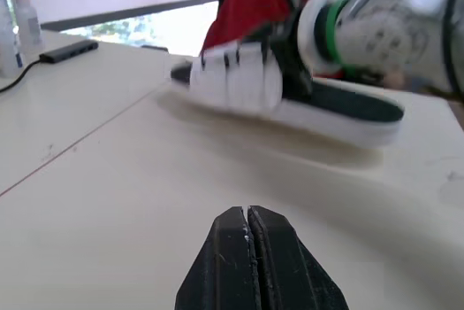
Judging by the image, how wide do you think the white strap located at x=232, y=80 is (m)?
Looks like 0.069 metres.
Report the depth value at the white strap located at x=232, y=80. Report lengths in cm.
Depth: 34.7 centimetres.
